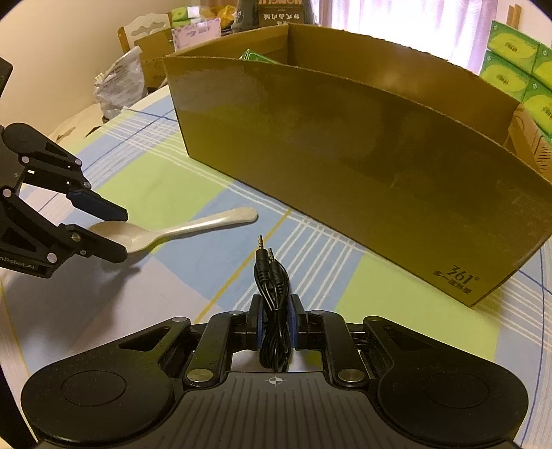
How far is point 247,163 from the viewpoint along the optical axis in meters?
0.220

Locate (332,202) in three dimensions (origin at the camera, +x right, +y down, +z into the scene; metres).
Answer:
(0.042, -0.026, 0.189)

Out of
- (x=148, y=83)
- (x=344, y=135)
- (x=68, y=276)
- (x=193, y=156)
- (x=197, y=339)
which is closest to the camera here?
(x=197, y=339)

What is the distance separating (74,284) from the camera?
17.7 cm

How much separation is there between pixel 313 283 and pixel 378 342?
112mm

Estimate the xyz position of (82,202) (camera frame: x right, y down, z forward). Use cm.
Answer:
(-15.4, -2.7, 16.1)

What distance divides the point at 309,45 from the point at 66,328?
42.8 centimetres

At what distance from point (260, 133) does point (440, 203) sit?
5.34 inches

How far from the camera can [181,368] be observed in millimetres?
71

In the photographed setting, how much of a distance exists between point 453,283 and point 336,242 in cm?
10.1

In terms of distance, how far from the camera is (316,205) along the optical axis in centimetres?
20.3

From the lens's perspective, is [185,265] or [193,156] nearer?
[185,265]

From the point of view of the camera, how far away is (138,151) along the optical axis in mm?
294

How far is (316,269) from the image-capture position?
19.0 cm

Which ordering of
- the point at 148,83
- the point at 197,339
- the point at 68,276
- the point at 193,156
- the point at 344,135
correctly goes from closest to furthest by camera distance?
1. the point at 197,339
2. the point at 344,135
3. the point at 68,276
4. the point at 193,156
5. the point at 148,83

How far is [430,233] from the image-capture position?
0.148 m

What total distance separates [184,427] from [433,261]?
0.182 meters

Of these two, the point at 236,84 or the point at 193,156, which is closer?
the point at 236,84

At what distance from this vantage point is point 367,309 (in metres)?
0.169

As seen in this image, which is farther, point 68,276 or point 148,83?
point 148,83

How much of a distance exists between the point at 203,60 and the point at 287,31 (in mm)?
203

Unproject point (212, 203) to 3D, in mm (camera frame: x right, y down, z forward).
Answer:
(-59, -30, 232)

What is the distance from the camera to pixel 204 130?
0.731 ft
